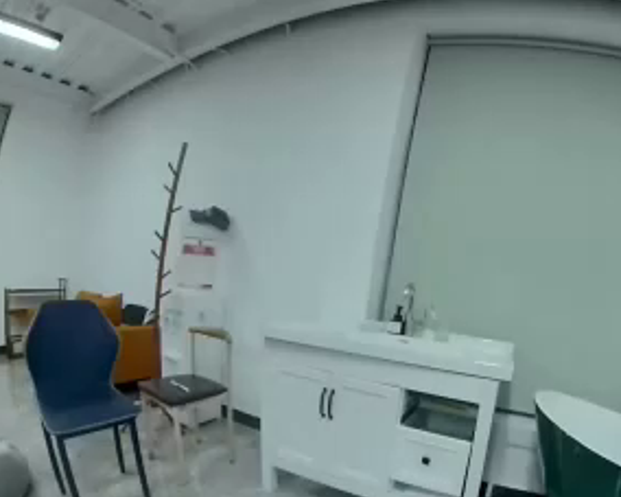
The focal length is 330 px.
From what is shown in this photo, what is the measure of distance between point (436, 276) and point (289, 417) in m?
1.005

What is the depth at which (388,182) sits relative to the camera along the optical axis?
180.2 centimetres

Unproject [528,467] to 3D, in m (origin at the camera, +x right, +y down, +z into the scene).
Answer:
(0.963, 1.034, 1.087)

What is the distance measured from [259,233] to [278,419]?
1.187m

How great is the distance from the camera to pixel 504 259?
4.819ft

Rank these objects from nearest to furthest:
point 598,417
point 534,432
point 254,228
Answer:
point 598,417
point 534,432
point 254,228

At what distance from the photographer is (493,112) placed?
1.662 meters

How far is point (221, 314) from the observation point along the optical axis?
2.305 metres

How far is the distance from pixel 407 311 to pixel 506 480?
101.1cm

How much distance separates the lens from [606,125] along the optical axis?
1.286 metres

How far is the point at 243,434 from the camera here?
200.7cm

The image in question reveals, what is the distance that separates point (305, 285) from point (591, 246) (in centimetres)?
156.4

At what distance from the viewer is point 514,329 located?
136.5 cm

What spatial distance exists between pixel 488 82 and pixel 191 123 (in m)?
2.249

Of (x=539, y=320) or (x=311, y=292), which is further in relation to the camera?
(x=311, y=292)

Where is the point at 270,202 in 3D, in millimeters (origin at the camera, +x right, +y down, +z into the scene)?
(-249, -280, 2222)

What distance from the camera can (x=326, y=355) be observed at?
127.1 cm

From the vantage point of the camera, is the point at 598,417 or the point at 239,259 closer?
the point at 598,417

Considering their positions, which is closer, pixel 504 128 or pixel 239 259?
pixel 504 128

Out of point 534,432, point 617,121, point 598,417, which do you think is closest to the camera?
point 598,417

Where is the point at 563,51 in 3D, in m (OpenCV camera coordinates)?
(1.270, -1.267, 1.502)

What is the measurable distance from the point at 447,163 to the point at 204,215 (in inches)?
59.04

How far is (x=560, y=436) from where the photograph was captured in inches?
26.23
